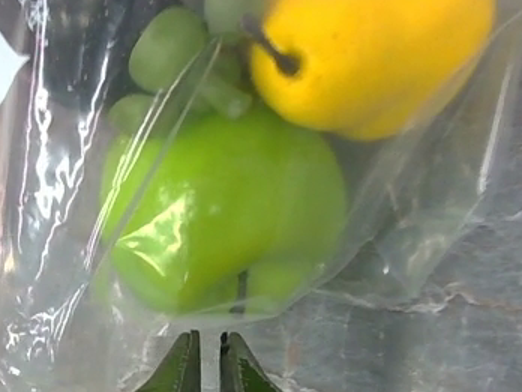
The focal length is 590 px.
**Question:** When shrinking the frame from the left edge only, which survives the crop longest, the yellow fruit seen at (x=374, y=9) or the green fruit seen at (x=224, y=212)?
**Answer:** the yellow fruit

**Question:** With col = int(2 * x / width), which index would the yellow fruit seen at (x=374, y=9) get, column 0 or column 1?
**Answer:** column 1

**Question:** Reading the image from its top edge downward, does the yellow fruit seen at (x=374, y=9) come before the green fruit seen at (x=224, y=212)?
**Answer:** yes

